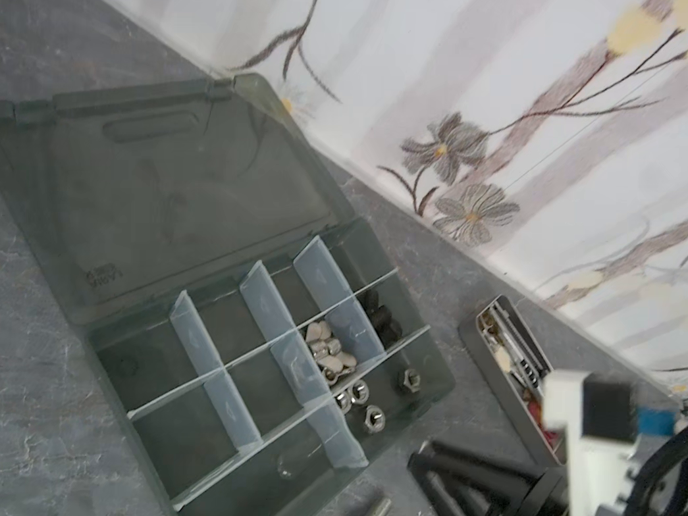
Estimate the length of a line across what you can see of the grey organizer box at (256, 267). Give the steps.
True size ≈ 28.0 cm
Edges: (89, 354), (355, 217)
Size in pixels = √((355 − 89)² + (354 − 217)²) = 299 px
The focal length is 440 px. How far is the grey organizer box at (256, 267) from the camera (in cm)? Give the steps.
Distance = focal length × true size ÷ size in pixels = 440 × 28.0 ÷ 299 = 41.2 cm
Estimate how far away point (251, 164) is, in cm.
47.5
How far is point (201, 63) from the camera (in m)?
0.514
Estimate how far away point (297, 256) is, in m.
0.449
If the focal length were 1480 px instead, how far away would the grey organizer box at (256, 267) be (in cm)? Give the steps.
Distance = focal length × true size ÷ size in pixels = 1480 × 28.0 ÷ 299 = 138.6 cm
